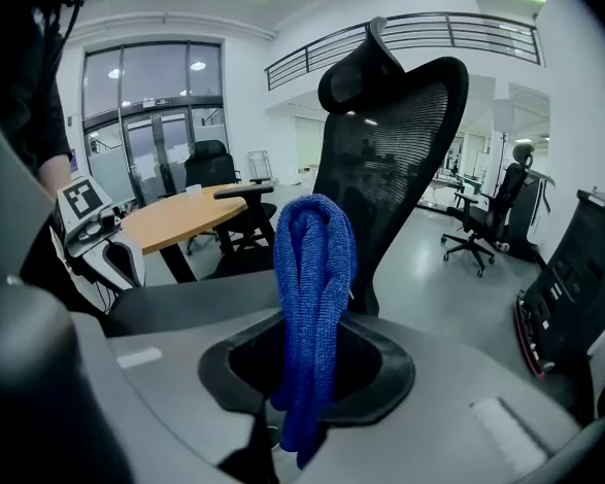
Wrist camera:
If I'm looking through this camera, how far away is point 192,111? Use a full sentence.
From where the picture was taken, point 192,111 is about 2.72 m away.
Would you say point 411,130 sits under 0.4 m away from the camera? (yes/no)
yes
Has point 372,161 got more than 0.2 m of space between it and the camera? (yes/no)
yes
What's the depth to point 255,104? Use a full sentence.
Point 255,104 is at a depth of 3.43 m.
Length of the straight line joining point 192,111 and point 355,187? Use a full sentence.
Point 192,111 and point 355,187 are 4.92 m apart.
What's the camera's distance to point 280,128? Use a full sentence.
In camera coordinates, point 280,128 has a depth of 4.26 m.
